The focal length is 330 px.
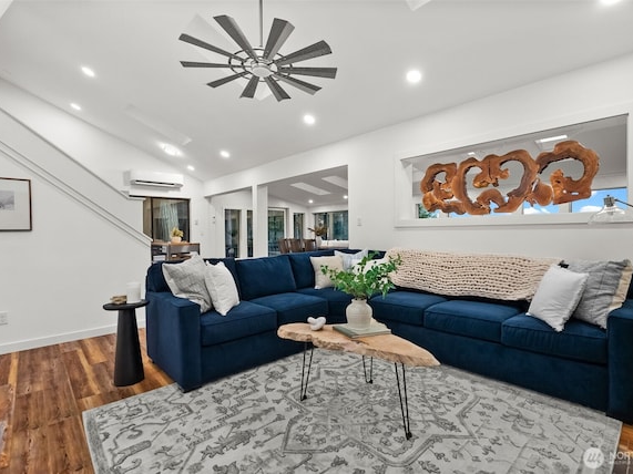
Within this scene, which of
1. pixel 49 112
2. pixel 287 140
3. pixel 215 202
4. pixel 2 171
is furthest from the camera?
pixel 215 202

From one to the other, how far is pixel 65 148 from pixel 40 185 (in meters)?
4.08

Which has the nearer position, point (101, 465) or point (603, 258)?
point (101, 465)

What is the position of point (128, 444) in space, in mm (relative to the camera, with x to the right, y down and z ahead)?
(-1029, 1140, 1837)

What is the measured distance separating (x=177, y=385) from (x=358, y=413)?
1.42 m

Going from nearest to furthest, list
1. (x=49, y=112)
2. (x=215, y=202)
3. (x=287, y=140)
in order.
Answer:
(x=287, y=140) → (x=49, y=112) → (x=215, y=202)

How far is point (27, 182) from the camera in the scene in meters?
3.56

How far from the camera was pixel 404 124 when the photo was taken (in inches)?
167

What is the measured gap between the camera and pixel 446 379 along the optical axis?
2508 millimetres

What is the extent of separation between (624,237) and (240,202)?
8.38 metres

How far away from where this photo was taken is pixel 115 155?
7.43 m

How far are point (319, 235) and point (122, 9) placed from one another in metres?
5.49

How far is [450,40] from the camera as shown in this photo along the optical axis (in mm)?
2850

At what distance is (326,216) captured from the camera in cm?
1160

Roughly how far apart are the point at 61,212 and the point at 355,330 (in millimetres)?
3604

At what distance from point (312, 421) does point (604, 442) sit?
1.62 metres

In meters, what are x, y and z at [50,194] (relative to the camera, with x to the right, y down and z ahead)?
(-2.90, -0.47, 3.70)

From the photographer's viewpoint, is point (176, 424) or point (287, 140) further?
point (287, 140)

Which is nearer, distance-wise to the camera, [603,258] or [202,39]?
[603,258]

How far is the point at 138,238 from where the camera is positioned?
4233 millimetres

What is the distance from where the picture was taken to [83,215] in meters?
3.89

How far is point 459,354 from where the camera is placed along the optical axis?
2.64 metres

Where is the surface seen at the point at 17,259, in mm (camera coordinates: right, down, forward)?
(-3077, 234, 3505)
